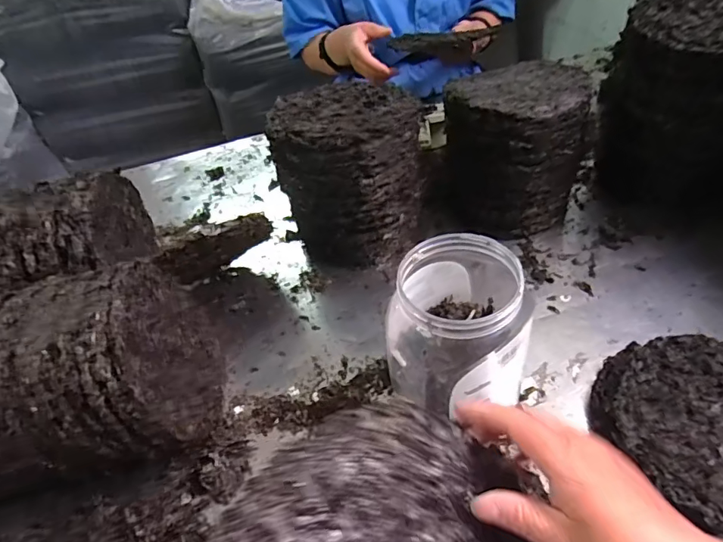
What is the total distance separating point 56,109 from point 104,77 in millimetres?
220

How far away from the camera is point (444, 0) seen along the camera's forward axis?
97.7 cm

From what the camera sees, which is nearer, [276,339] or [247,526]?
[247,526]

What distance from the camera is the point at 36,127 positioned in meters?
1.89

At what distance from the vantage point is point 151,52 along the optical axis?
6.056 feet

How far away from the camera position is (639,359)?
50.6cm

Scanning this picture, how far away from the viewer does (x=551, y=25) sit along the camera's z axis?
1800mm

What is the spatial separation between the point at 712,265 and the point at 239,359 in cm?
67.5

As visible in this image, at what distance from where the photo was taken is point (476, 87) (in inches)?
26.75

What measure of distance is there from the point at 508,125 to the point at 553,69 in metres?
0.17

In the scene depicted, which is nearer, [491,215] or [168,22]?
[491,215]

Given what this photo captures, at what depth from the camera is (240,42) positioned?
1.68 meters

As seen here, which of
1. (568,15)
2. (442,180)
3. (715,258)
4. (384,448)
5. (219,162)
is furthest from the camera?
(568,15)

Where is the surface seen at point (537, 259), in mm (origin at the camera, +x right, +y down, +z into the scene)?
(270, -18, 708)

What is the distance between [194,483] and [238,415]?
8.6cm

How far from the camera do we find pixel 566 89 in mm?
640

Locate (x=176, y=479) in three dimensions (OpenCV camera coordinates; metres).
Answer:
(-0.201, 0.228, 0.536)

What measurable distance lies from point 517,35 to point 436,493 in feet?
6.62

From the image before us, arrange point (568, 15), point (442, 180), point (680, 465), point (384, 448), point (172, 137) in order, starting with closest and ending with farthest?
point (384, 448)
point (680, 465)
point (442, 180)
point (568, 15)
point (172, 137)

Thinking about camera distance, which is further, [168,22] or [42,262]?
[168,22]

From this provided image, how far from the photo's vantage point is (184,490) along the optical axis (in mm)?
528

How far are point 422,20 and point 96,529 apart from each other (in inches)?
39.01

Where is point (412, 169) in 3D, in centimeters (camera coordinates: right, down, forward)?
(7.4, -14.6, 68.0)
